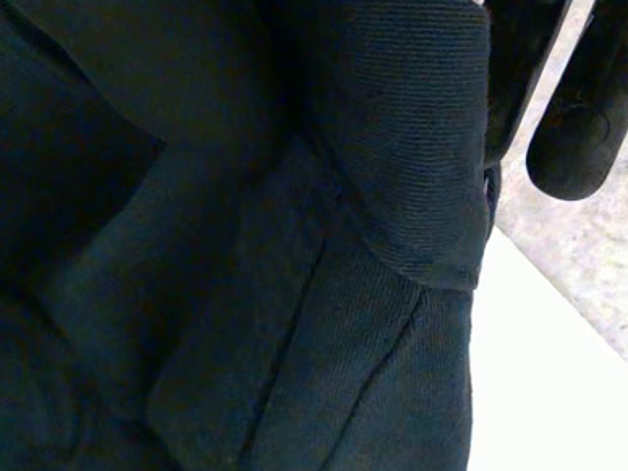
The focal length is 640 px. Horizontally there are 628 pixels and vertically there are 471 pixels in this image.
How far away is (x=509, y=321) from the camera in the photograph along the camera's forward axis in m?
0.561

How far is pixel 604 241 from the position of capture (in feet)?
2.133

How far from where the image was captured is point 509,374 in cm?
49.3

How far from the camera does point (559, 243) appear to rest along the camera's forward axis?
682 millimetres

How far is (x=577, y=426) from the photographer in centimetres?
49.2

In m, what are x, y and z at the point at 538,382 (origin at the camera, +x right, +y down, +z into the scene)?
(0.180, 0.118, 0.507)

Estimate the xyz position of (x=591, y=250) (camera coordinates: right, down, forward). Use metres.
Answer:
(0.296, 0.016, 0.660)

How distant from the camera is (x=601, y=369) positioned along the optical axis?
0.598m

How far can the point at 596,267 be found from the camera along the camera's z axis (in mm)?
657

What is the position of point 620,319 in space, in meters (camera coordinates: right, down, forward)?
(0.320, 0.088, 0.646)

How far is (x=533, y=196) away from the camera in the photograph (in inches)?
27.46

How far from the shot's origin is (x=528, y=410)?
1.544 ft
